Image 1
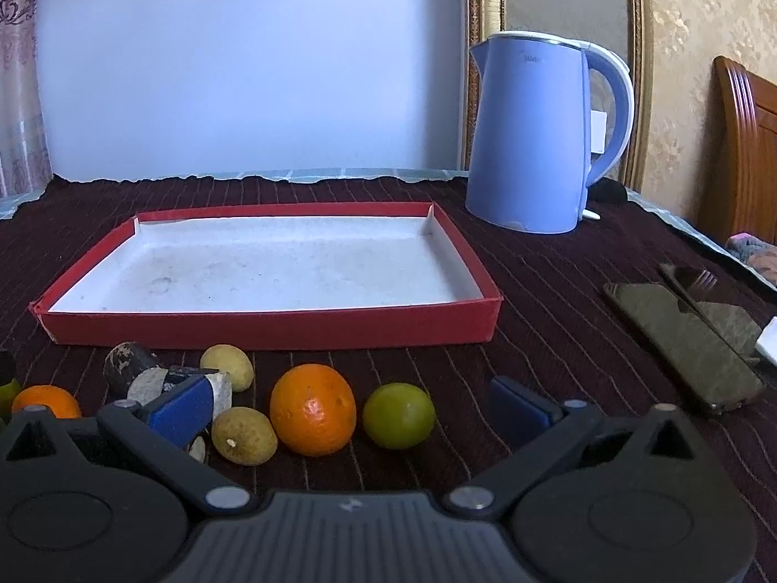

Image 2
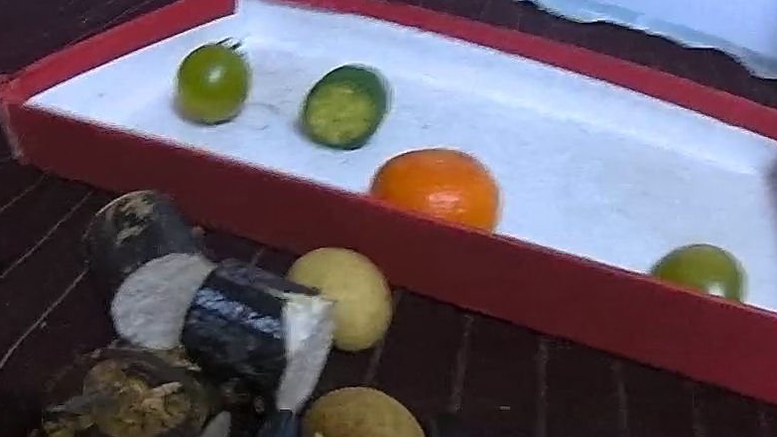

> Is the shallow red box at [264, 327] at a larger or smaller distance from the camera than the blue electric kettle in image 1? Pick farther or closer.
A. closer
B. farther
A.
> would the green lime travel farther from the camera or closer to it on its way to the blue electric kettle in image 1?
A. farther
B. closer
A.
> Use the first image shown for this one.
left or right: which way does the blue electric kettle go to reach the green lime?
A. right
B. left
B.
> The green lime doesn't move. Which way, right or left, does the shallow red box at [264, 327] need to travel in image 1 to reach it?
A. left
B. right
B.
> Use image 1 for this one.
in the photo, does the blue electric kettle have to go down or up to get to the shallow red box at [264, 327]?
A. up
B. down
B.
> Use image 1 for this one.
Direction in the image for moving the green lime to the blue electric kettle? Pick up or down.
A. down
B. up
B.
